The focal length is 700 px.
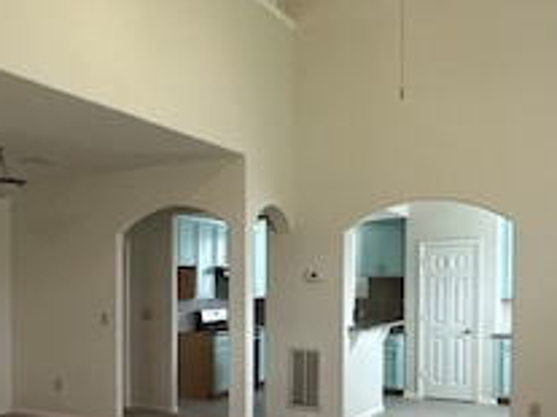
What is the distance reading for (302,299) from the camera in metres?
7.05

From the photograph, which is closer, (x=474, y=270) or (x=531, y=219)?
(x=531, y=219)

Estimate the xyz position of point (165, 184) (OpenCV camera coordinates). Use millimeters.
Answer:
(-1070, -218, 6475)

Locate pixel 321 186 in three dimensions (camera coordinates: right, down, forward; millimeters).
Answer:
(346, -176, 7121)

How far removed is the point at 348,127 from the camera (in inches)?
279

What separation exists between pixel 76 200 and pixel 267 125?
1991mm

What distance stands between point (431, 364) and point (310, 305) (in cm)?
274

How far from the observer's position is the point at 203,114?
18.2 ft

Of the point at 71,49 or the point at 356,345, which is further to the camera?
the point at 356,345

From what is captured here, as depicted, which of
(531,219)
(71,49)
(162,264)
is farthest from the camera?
(162,264)

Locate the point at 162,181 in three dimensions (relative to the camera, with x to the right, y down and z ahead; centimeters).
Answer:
(-110, -24, 648)

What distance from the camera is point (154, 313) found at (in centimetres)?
765

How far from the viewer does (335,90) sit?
717cm

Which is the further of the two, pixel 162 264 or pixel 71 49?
pixel 162 264

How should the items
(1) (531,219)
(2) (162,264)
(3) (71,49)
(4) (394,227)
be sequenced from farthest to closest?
(4) (394,227) > (2) (162,264) > (1) (531,219) > (3) (71,49)

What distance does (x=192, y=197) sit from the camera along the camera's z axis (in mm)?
6377

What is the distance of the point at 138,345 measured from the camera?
25.0ft

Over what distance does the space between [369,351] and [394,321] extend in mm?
1899

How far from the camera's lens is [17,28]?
357 centimetres

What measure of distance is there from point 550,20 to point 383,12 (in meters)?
1.35

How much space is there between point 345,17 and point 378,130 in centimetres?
113

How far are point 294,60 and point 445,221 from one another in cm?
303

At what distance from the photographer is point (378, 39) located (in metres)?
7.07
